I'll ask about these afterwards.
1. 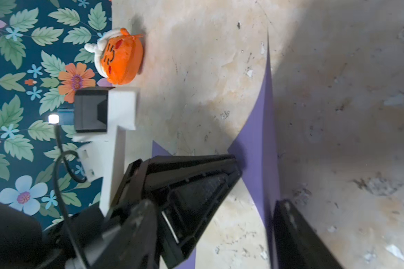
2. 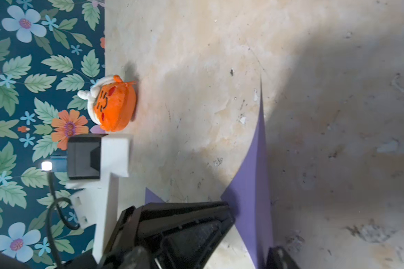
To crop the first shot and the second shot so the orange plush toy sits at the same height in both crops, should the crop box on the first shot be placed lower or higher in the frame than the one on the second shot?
Higher.
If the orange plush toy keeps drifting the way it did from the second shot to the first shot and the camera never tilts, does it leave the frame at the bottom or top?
Top.
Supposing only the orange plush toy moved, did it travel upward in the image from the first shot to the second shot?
No.
